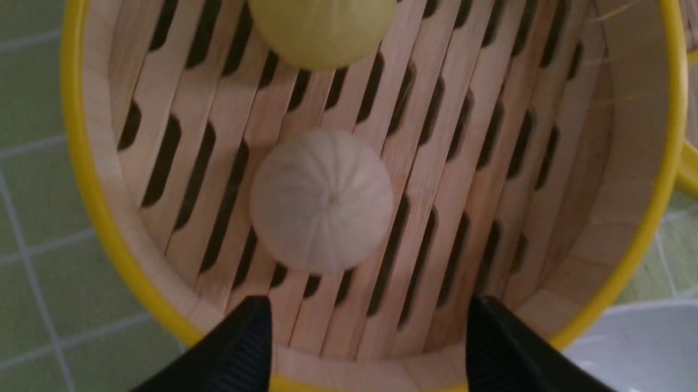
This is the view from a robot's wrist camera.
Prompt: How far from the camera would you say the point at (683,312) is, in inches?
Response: 10 inches

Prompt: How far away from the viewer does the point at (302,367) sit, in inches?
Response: 8 inches

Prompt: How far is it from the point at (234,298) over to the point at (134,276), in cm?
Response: 5 centimeters

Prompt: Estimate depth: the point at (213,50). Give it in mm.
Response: 191 millimeters

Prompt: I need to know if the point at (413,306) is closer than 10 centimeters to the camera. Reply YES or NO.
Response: NO

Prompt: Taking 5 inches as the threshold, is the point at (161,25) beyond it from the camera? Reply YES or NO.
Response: YES

